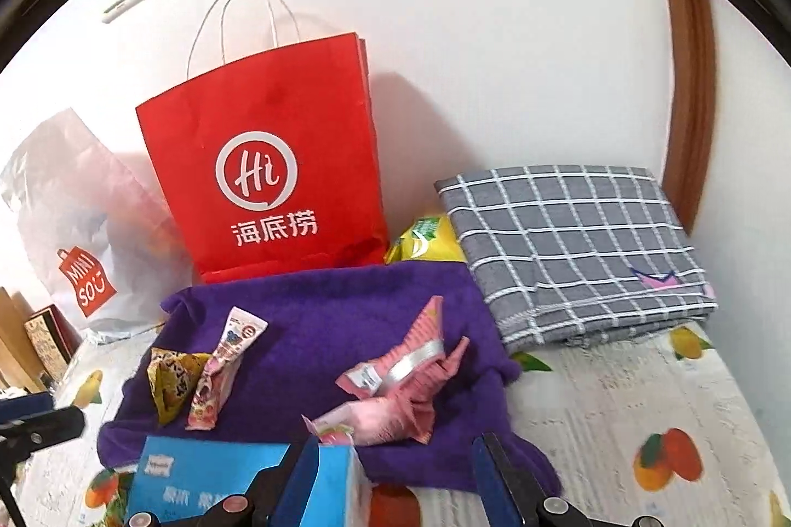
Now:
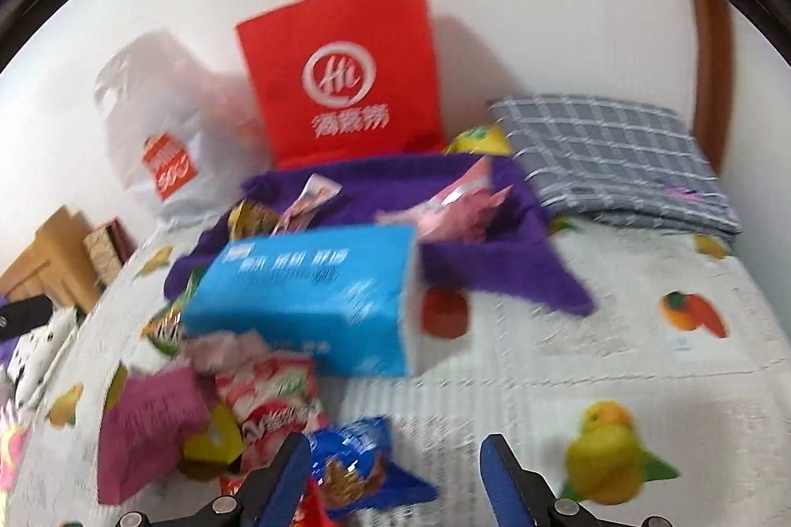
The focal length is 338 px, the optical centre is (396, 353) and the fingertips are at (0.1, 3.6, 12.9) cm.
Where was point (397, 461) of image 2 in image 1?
out of view
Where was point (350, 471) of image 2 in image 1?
out of view
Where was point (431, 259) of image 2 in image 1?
[375, 467]
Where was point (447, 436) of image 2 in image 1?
out of view
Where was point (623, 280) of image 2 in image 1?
[594, 437]
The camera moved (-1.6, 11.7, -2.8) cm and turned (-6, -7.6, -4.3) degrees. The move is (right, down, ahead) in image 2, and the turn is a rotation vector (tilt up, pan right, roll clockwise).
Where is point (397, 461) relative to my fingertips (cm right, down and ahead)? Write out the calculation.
In image 1: out of view, so can't triangulate
Estimated depth ≈ 17.3 cm
Right of the camera ≈ 0.1 cm
Down from the camera ≈ 5.7 cm
From the fingertips = (right, down, depth) - fingertips = (0.1, 5.7, 17.3) - (0.1, 3.6, 12.9) = (0.0, 2.1, 4.4) cm
Between the fingers? no
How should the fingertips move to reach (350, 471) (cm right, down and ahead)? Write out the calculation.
In image 1: out of view, so can't triangulate
Estimated depth ≈ 14.8 cm
Right of the camera ≈ -2.1 cm
Down from the camera ≈ 5.5 cm
From the fingertips = (right, down, depth) - fingertips = (-2.1, 5.5, 14.8) - (0.1, 3.6, 12.9) = (-2.2, 1.9, 1.9) cm
Between the fingers? no
